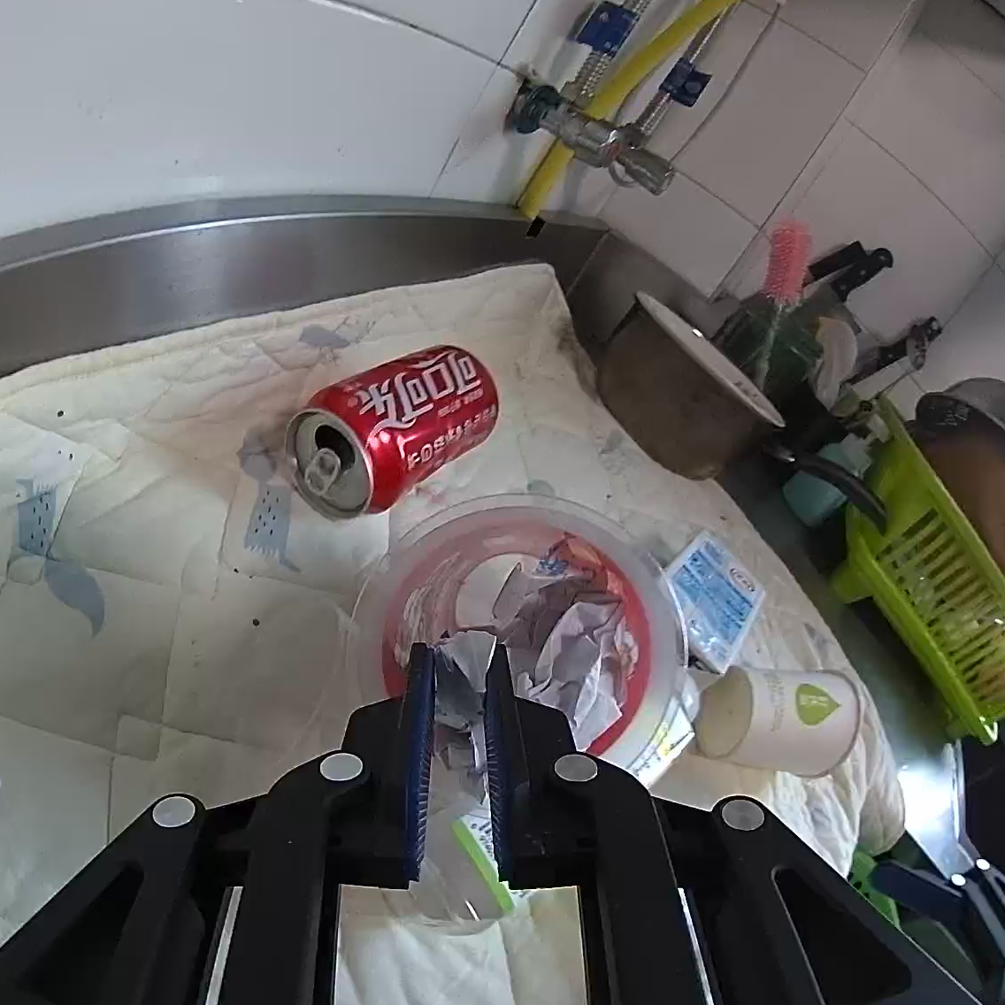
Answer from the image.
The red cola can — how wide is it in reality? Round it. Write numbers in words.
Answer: Six centimetres.
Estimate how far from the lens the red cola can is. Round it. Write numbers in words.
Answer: Twenty-three centimetres.
